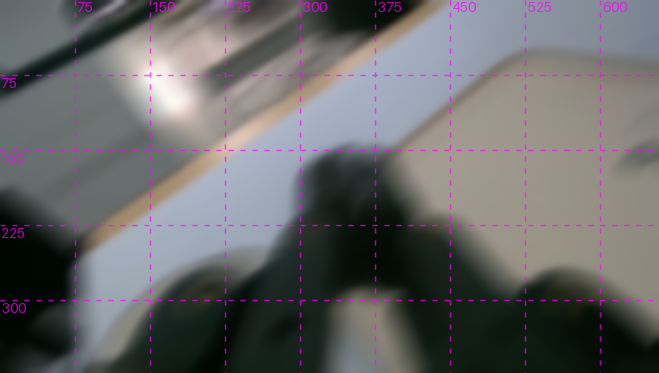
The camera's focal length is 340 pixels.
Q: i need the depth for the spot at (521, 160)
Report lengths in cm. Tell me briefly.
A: About 30.9 centimetres.
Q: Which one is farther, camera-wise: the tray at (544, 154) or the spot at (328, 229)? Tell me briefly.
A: The tray at (544, 154) lies farther out.
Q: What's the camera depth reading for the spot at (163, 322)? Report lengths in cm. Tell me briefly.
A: It's roughly 5.5 centimetres from the lens.
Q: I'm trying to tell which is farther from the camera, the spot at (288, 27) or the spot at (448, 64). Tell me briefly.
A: The spot at (288, 27) is more distant.
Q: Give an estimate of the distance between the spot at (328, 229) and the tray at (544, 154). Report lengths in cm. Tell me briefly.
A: Looks like 30.1 centimetres.
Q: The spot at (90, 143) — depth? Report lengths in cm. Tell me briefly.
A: It's roughly 151.3 centimetres from the lens.
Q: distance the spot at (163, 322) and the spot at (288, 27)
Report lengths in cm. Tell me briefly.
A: That's roughly 205.2 centimetres.
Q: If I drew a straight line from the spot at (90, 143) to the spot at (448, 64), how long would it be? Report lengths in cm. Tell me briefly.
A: Somewhere around 162.2 centimetres.
